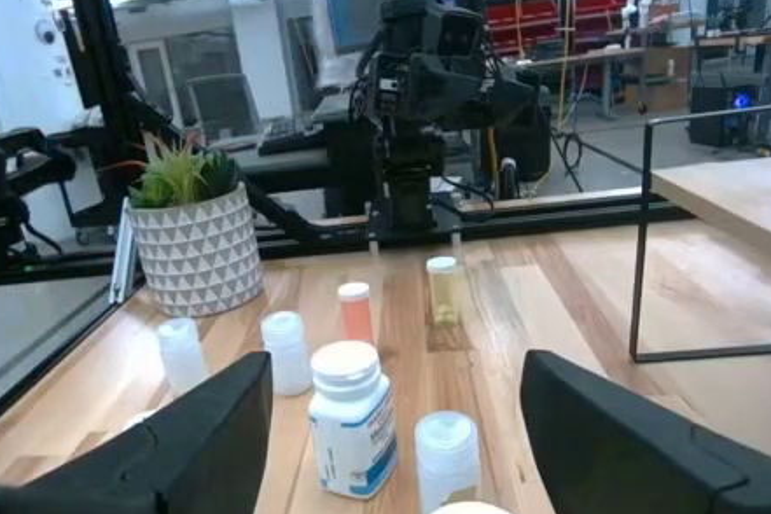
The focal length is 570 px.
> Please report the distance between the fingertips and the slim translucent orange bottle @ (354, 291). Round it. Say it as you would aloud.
thirty-seven centimetres
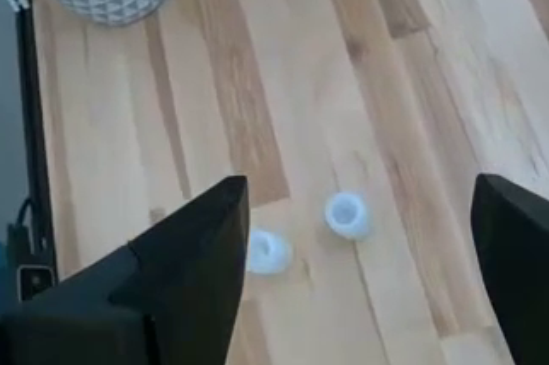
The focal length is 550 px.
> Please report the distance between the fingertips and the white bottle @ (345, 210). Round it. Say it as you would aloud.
thirty-four centimetres
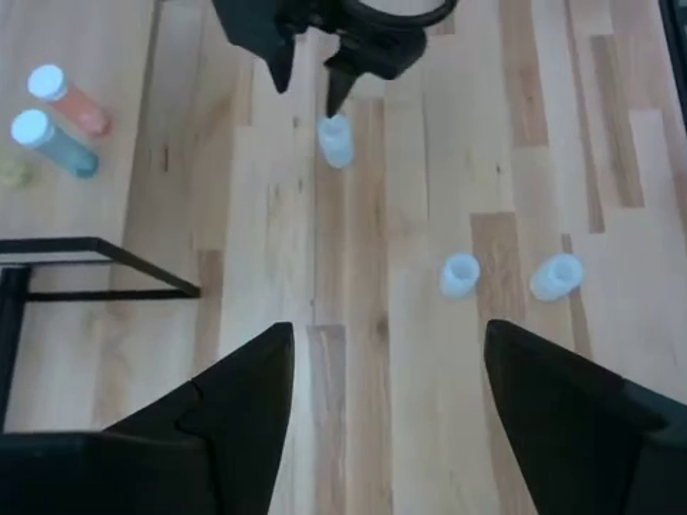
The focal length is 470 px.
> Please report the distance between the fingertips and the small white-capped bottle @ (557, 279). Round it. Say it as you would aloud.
thirty-four centimetres
